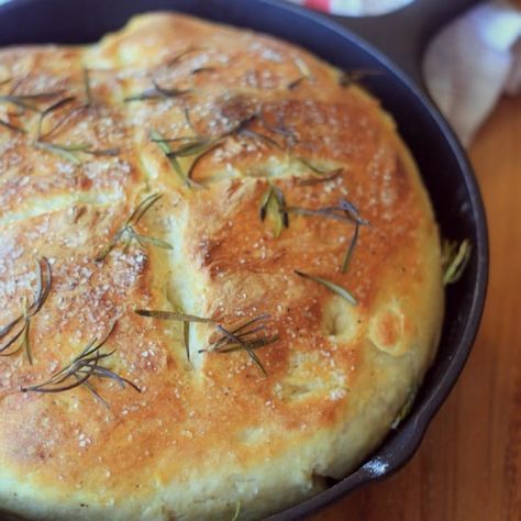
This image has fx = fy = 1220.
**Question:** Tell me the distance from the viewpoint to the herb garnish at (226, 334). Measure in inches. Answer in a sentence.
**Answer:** I'd say 21.0 inches.

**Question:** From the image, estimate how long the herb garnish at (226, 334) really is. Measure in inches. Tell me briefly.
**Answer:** around 2.5 inches

